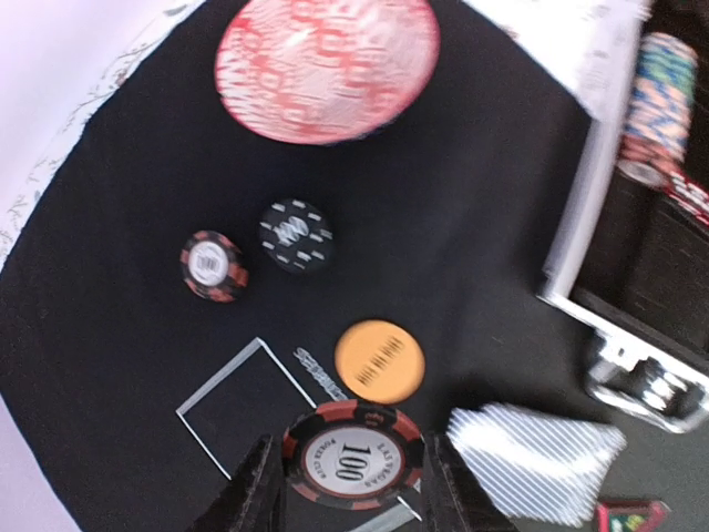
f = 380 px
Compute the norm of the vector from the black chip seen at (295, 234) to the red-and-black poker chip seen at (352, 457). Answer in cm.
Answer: 14.4 cm.
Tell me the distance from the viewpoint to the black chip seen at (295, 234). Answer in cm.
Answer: 21.3 cm.
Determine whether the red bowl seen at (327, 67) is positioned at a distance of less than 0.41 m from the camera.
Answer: Yep.
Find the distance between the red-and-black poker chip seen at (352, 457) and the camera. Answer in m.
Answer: 0.089 m.
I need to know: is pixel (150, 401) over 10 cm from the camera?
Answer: Yep.
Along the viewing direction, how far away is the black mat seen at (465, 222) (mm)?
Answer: 211 mm.
